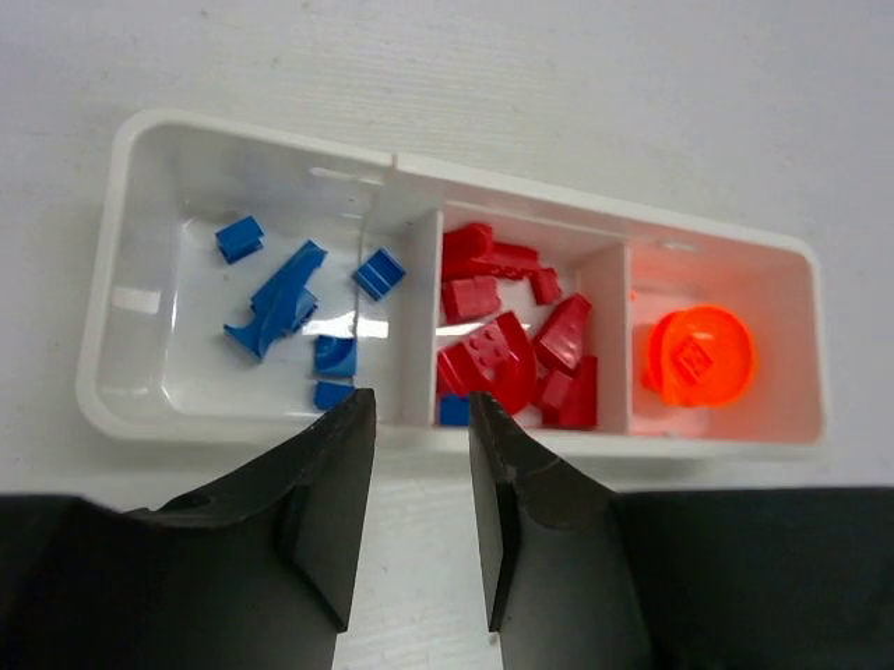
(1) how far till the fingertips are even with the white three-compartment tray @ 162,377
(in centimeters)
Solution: 3.7 centimeters from the fingertips.
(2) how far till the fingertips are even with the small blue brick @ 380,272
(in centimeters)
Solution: 8.8 centimeters from the fingertips.
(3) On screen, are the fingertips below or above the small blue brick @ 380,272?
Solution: In the photo, the fingertips are below the small blue brick @ 380,272.
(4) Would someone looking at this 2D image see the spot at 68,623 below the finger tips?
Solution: Yes.
